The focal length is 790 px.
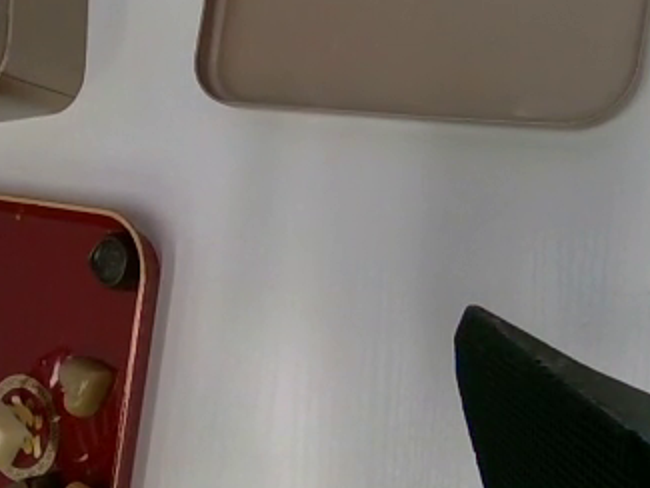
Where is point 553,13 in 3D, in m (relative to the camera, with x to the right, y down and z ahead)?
(0.085, -0.087, 0.305)

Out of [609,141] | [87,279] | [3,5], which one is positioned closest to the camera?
[609,141]

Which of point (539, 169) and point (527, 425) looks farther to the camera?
point (539, 169)

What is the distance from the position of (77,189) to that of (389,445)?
0.20m

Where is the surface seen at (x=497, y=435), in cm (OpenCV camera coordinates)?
(2.7, 3.1, 13.2)

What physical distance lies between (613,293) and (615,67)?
81 millimetres

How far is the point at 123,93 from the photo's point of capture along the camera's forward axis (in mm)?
388

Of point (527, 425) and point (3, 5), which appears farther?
point (3, 5)

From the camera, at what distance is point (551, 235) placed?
0.979 feet

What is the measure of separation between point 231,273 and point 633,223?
0.542 ft

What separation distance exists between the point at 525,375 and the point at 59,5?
341 mm

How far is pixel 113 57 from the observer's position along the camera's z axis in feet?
1.29

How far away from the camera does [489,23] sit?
31.4 centimetres

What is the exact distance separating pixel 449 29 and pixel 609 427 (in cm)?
25.1

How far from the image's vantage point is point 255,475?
13.42 inches

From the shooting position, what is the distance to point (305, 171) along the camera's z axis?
342 mm

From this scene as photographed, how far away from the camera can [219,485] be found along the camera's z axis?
348 mm

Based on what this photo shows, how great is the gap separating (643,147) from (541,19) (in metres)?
0.06

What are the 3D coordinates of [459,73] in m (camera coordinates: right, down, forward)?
(0.052, -0.068, 0.318)

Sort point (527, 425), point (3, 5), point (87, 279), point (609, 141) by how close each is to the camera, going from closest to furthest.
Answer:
1. point (527, 425)
2. point (609, 141)
3. point (3, 5)
4. point (87, 279)

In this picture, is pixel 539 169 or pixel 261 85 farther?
pixel 261 85

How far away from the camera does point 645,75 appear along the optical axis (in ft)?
0.95

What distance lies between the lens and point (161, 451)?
36.2 cm
